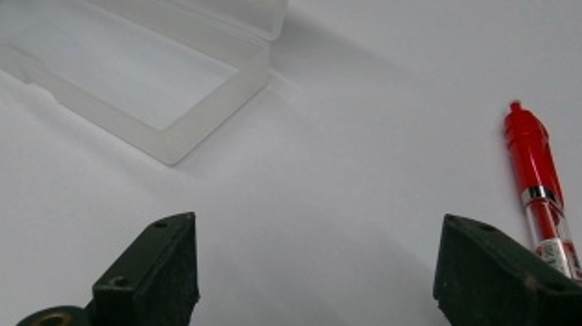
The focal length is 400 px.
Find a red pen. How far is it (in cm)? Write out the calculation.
Pixel: (531, 161)
Edge pixels: (522, 200), (560, 191)
Size in pixels = √((560 − 522)² + (200 − 191)²) = 39 px
Real size ≈ 1.4 cm
Depth = focal length × real size / size in pixels = 400 × 1.4 / 39 = 14.4 cm
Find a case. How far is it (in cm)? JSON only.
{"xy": [146, 58], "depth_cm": 20.3}
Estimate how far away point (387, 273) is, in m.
0.136
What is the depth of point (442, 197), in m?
0.155
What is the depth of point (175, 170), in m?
0.161
